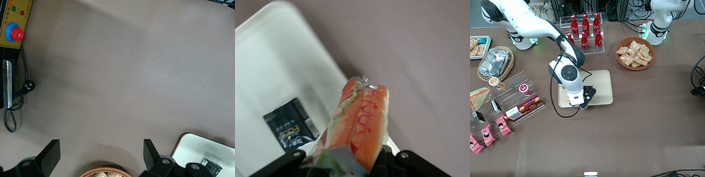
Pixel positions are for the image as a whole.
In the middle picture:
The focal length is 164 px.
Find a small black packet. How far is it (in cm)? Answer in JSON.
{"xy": [288, 127], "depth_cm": 24.7}
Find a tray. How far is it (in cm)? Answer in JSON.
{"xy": [275, 62], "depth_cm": 27.2}
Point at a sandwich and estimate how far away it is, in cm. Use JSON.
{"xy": [362, 117], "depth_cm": 11.6}
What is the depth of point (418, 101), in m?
0.278
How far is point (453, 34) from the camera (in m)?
0.269
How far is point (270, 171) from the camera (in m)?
0.089
